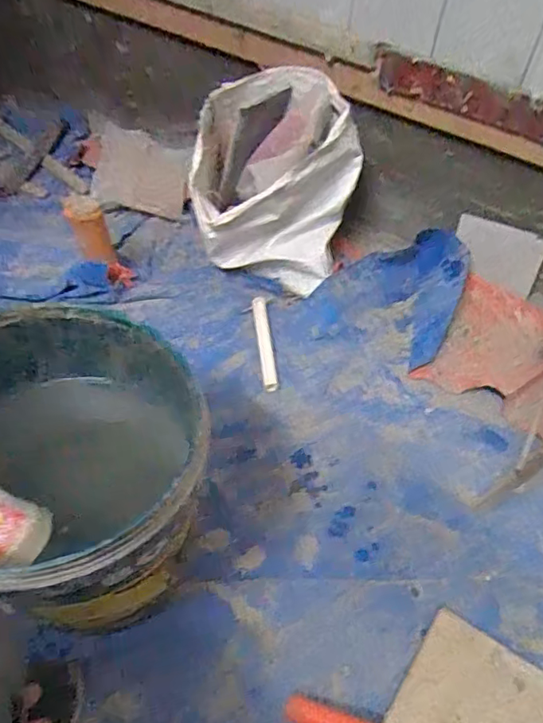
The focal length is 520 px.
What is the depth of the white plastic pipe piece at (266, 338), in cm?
97.9
